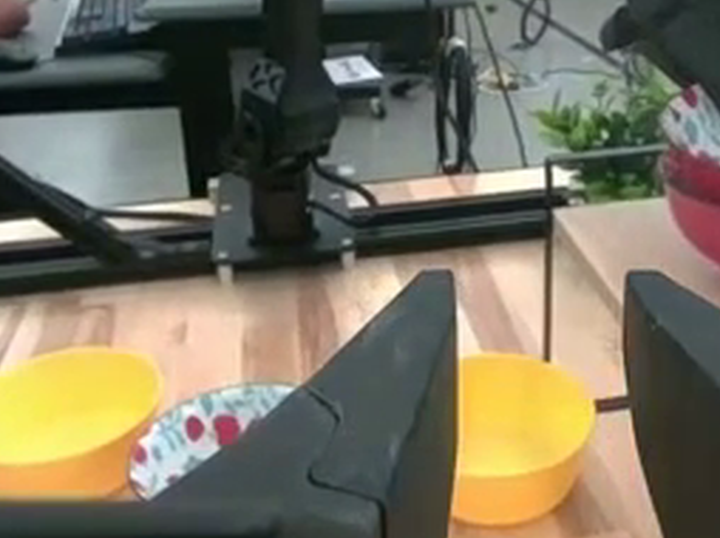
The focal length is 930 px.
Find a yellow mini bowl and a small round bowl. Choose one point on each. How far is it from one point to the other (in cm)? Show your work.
Yellow mini bowl: pixel (525, 403), depth ≈ 57.7 cm
Small round bowl: pixel (205, 420), depth ≈ 54.0 cm
Offset across the image ≈ 19.1 cm
Depth offset = 57.7 - 54.0 = 3.7 cm
Distance = √(offset across the image² + depth offset²) = √(19.1² + 3.7²) = 19.5 cm
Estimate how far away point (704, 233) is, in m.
0.445
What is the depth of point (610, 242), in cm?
51.7
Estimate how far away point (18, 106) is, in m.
1.225
